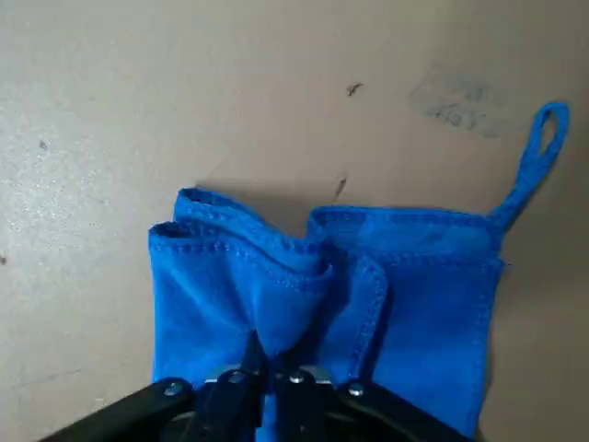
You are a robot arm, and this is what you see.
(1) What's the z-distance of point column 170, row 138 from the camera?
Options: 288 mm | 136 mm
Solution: 136 mm
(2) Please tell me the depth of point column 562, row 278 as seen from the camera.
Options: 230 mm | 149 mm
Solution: 149 mm
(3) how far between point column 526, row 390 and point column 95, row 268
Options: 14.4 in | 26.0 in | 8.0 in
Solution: 8.0 in
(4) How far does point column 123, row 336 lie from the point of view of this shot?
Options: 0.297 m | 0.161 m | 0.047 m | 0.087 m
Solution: 0.161 m
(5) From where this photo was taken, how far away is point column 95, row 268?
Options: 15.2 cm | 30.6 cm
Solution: 15.2 cm
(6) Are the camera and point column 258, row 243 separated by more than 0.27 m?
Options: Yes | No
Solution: No
